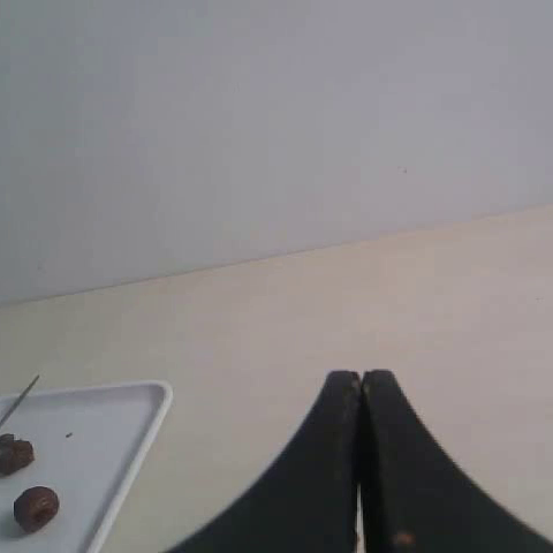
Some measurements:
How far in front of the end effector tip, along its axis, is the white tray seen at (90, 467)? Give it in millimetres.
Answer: The white tray seen at (90, 467): 249 mm.
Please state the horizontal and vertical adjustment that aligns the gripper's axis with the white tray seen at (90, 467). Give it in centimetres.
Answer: Go 19.9 cm left and 22.9 cm down.
